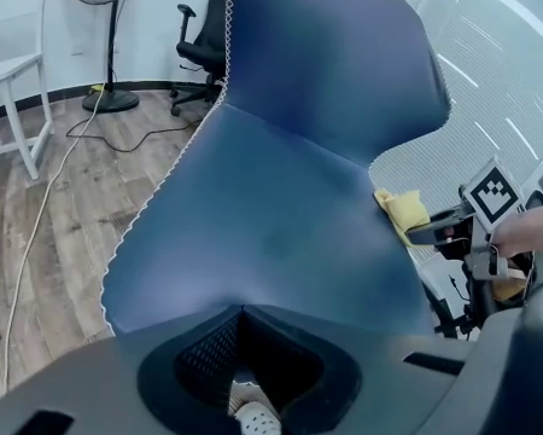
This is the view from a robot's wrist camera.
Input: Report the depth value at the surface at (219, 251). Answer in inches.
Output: around 4.9 in
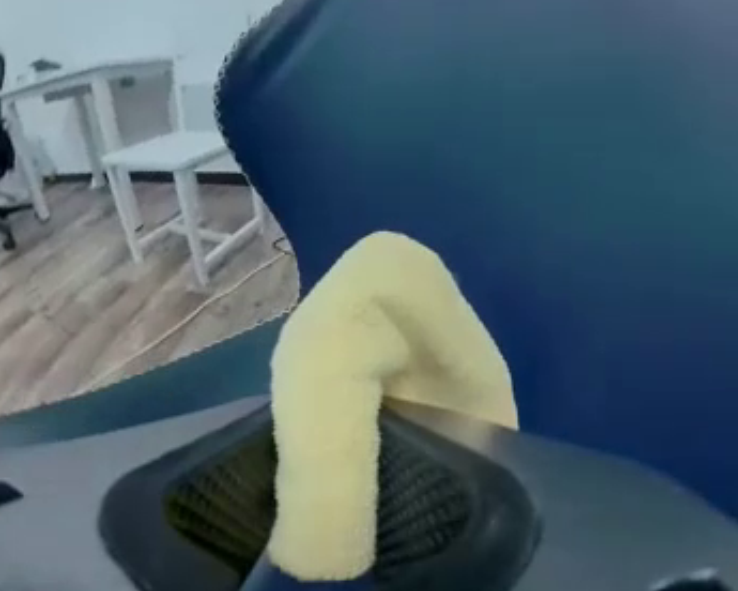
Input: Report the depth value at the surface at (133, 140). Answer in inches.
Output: around 54.2 in
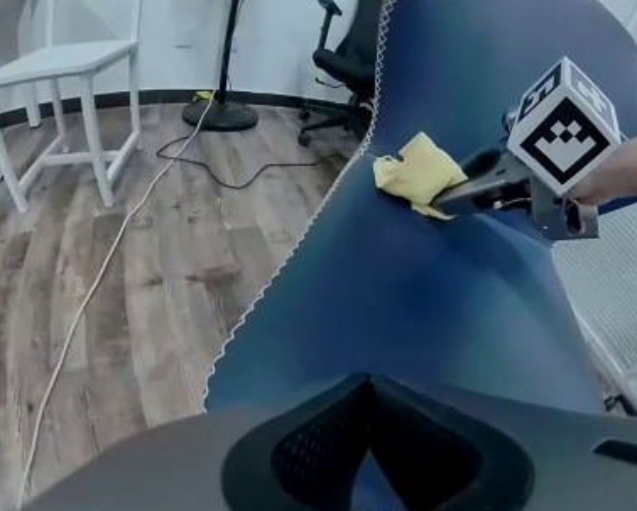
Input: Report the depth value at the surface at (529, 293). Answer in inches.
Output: around 9.7 in
